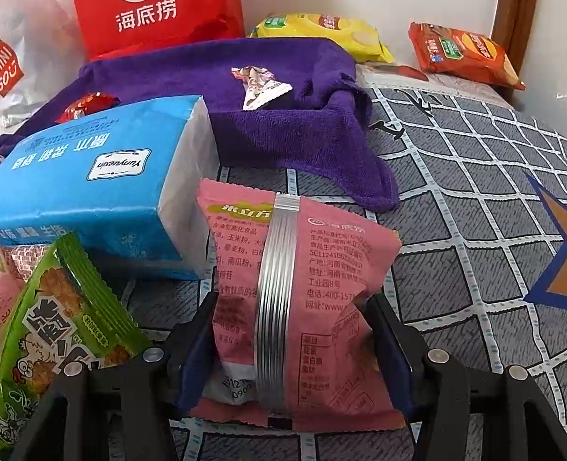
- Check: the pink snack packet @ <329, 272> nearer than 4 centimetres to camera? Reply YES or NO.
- NO
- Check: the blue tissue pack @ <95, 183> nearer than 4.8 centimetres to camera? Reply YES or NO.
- NO
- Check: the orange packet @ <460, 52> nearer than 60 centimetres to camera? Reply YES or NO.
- YES
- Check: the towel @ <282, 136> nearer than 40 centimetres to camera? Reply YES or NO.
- YES
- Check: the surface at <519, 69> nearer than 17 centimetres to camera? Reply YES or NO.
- NO
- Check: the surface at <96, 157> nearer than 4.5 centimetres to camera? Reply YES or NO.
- NO
